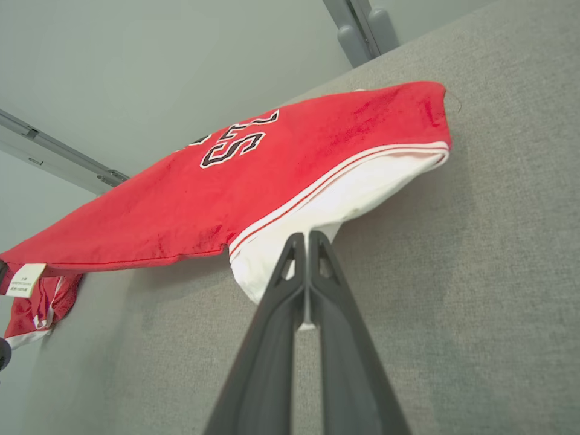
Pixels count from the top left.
Question: What's nearer the camera in this picture, point 545,173 or point 32,401?
Answer: Point 545,173

Question: which of point 278,299 and point 360,152 does the camera see from farther away
Answer: Point 360,152

Question: Let me know the depth of point 89,313. Measure in centimeters.
Answer: Approx. 44.8 centimeters

Question: What's the camera's distance to point 215,196, in centimeters?
Answer: Approx. 25.8 centimeters

